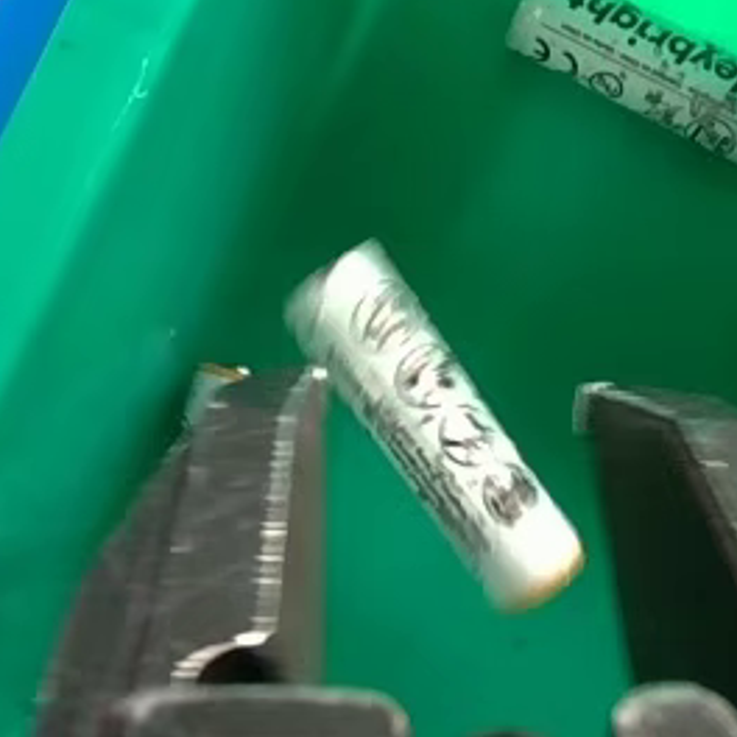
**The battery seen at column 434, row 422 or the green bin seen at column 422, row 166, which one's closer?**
The battery

